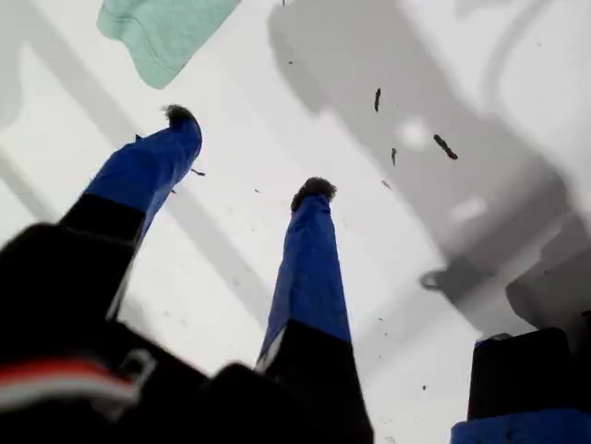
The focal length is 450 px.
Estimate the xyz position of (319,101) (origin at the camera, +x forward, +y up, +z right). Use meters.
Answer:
(0.215, 0.058, 0.013)

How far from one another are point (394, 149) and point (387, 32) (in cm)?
5.1

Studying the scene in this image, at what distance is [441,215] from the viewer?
8.64 inches

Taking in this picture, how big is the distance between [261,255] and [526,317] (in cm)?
15.0

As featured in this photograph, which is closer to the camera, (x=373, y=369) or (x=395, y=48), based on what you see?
(x=395, y=48)

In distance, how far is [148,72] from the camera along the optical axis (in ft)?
0.81

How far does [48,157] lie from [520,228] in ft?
1.00

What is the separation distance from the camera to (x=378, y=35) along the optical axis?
189mm

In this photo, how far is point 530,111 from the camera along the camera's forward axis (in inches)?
7.09

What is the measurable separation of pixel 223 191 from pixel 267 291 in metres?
0.07

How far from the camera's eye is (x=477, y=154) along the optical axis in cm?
19.7

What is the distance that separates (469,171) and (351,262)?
84mm

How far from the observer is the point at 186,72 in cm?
23.9

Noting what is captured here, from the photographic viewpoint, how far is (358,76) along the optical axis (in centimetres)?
20.2

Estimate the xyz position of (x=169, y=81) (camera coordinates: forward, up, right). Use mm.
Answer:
(246, 76, -67)

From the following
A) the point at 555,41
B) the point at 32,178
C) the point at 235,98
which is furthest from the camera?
the point at 32,178

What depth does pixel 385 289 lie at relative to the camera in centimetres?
25.8

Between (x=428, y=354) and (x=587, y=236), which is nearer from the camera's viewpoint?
(x=587, y=236)

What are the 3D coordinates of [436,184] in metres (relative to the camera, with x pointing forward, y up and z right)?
(0.213, 0.018, 0.067)

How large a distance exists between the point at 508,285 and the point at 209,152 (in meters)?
0.17

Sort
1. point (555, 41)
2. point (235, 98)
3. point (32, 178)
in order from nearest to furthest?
point (555, 41) → point (235, 98) → point (32, 178)

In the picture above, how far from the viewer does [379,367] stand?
0.957 feet
